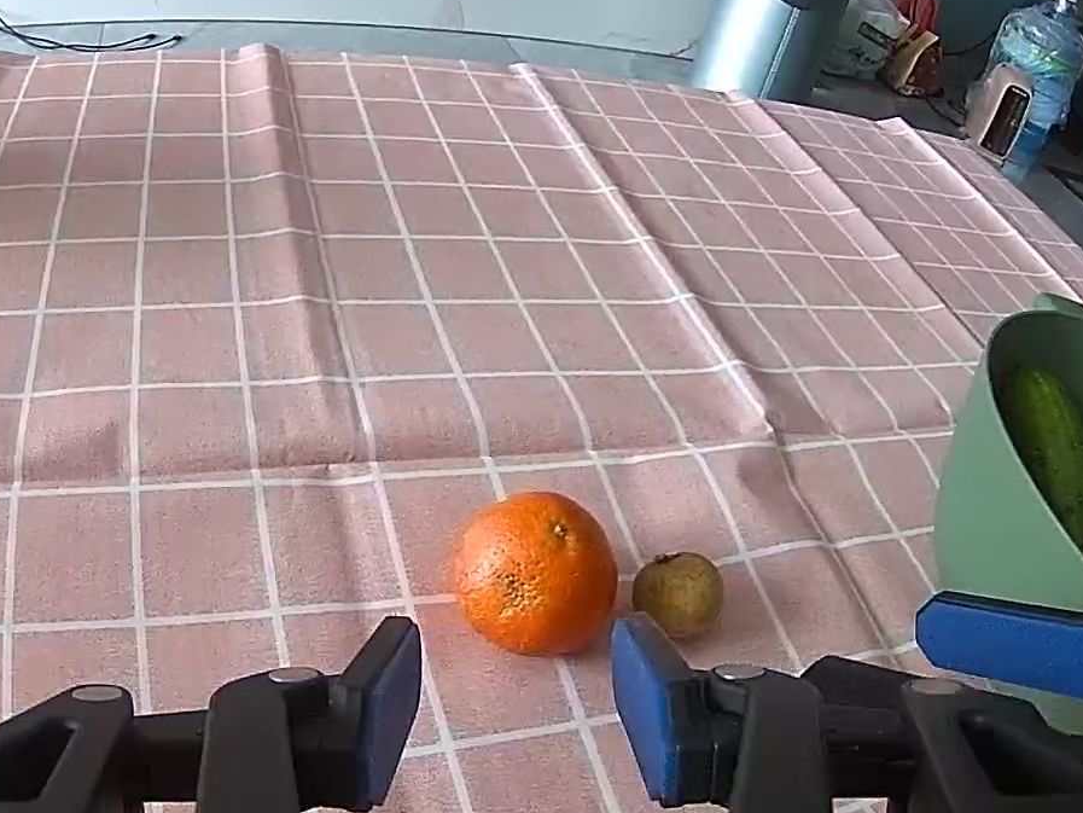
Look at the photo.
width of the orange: 44 mm
